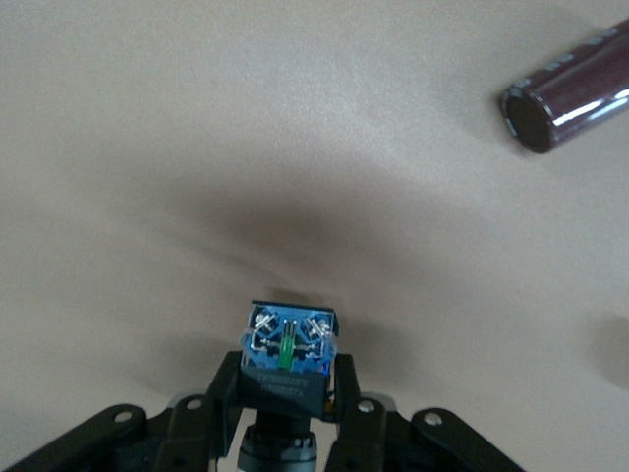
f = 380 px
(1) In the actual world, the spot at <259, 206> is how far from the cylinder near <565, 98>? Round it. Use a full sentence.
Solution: The direct distance between the spot at <259, 206> and the cylinder near <565, 98> works out to 0.12 metres.
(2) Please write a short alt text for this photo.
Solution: A black gripper with a small translucent blue part in its jaws above a pale surface.
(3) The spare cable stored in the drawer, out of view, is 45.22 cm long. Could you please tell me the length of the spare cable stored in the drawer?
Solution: The spare cable is 45.22 cm long.
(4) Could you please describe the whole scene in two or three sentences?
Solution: A black gripper reaches in from the bottom edge, with a small block-shaped part that has a see-through blue section between its jaws. A shiny dark brown cylinder lies on the plain, pale surface at the upper right. Soft shadows fall across the surface.
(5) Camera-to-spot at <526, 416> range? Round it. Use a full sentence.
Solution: In camera coordinates, the spot at <526, 416> has a depth of 0.19 metres.
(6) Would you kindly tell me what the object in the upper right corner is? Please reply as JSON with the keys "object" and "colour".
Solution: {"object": "shiny cylinder with pale markings, resembling a capacitor", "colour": "dark brown"}
